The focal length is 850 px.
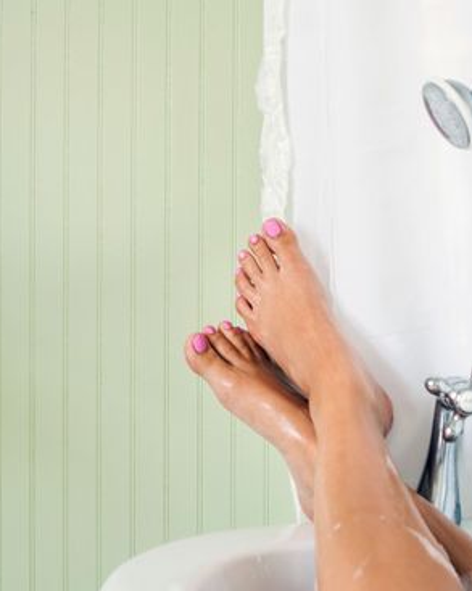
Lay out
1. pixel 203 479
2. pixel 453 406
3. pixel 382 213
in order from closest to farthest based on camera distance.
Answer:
pixel 453 406 → pixel 382 213 → pixel 203 479

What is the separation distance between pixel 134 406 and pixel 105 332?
13 centimetres

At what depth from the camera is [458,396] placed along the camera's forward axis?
953 millimetres

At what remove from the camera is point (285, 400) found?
1.10 meters

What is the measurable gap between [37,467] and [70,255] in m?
0.35

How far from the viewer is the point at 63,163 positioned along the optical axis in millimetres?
1423

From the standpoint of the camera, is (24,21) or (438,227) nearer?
(438,227)

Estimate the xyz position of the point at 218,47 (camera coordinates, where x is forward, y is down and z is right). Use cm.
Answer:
(143, -40, -3)

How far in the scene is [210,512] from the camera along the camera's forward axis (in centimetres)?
138

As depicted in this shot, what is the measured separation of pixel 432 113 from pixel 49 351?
0.74 metres

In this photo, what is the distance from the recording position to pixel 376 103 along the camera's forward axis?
115 centimetres

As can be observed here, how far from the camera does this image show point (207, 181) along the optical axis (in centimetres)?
142

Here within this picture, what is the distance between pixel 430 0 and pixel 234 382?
22.4 inches

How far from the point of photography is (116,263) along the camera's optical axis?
141cm

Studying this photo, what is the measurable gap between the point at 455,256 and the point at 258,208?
397 millimetres

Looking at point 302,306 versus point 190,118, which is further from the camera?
point 190,118

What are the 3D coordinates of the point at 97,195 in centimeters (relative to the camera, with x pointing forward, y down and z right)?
(142, -16, -22)

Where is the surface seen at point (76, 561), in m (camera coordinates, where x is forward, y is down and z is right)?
(1.36, 0.43, -0.26)

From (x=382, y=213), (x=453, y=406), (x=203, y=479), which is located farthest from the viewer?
(x=203, y=479)

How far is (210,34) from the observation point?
1.43 m

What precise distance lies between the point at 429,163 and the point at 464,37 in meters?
0.16

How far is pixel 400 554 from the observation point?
67cm
